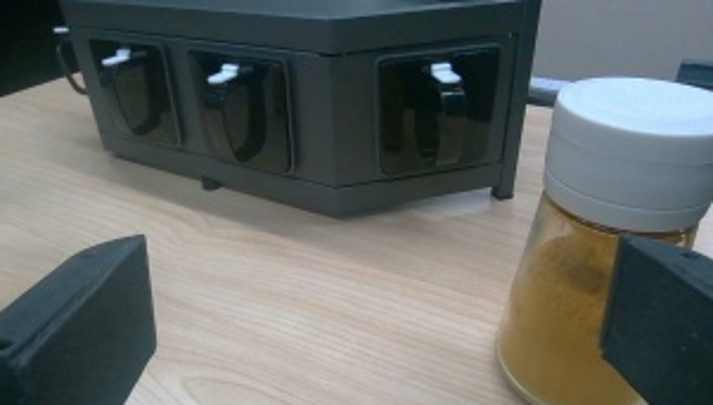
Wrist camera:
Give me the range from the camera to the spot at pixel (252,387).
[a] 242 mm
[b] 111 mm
a
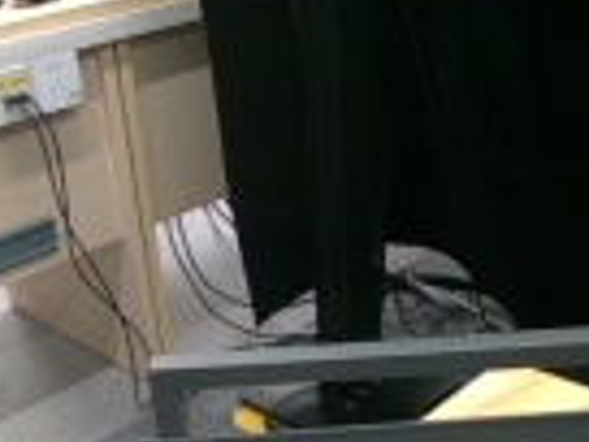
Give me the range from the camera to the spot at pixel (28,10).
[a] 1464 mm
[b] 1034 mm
a
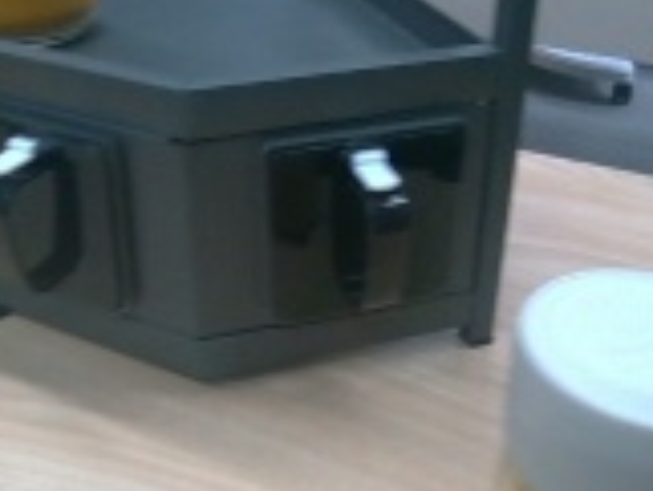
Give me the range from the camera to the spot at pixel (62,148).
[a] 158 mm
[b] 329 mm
b
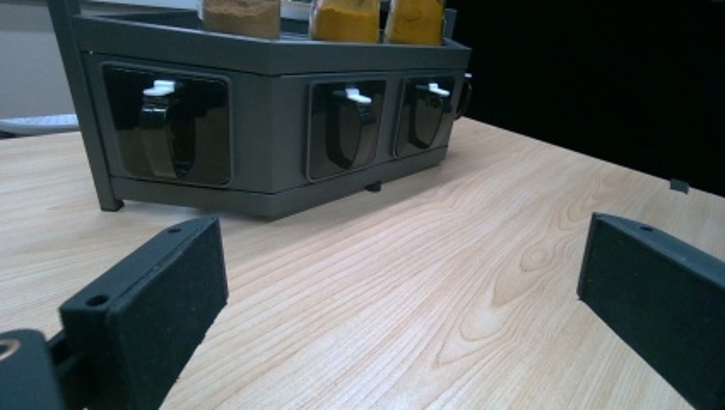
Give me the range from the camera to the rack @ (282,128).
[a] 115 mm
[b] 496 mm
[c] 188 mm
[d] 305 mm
d
